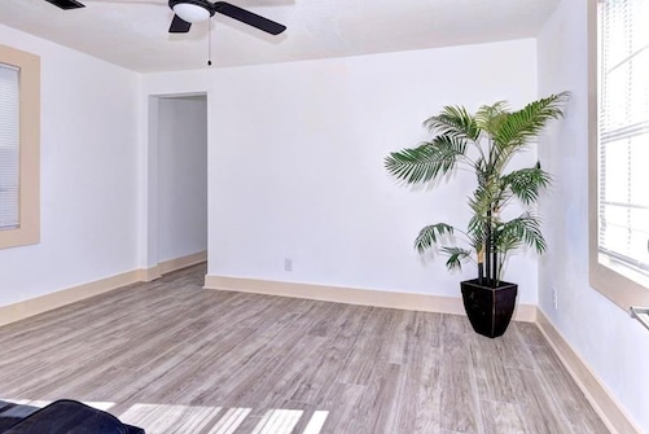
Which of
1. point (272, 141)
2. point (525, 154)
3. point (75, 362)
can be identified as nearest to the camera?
point (75, 362)

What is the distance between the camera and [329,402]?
2209mm

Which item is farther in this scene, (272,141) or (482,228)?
(272,141)

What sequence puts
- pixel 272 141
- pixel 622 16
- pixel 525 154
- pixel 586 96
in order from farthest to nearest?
1. pixel 272 141
2. pixel 525 154
3. pixel 586 96
4. pixel 622 16

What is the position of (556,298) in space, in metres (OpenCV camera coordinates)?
(1.67, 0.58, 2.86)

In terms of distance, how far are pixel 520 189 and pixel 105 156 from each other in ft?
13.5

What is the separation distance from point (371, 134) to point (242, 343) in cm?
223

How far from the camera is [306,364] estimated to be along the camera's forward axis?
2657mm

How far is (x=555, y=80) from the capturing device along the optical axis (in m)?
2.81

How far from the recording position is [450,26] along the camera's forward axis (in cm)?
308

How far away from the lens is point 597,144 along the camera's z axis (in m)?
2.06

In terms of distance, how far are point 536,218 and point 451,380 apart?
1581 millimetres

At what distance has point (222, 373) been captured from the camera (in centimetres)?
253

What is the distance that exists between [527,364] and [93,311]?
363 centimetres

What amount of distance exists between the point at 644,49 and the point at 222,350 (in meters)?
2.94

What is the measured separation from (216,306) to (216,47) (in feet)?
8.15

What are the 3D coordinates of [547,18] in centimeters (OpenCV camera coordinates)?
(170, -152, 290)

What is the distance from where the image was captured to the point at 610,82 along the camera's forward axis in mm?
1957

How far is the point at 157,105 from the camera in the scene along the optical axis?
4.77 meters

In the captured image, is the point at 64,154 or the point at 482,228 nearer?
the point at 482,228

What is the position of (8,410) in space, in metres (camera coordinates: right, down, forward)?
(-1.15, 0.70, 1.48)

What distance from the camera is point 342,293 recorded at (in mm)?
4005

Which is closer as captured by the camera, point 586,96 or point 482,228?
point 586,96
